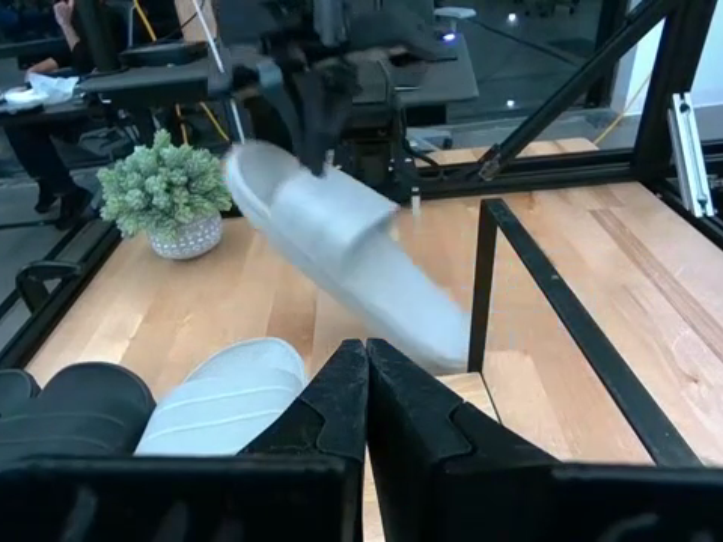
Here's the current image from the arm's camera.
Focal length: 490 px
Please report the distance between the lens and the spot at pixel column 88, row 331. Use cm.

49.6 cm

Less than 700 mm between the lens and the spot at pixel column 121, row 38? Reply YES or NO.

NO

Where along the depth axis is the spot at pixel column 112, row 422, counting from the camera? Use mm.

284 mm

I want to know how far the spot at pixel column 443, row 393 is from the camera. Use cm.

7.8 cm

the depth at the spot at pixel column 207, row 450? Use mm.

270 mm

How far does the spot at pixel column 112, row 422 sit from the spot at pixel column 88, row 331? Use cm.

25.6 cm

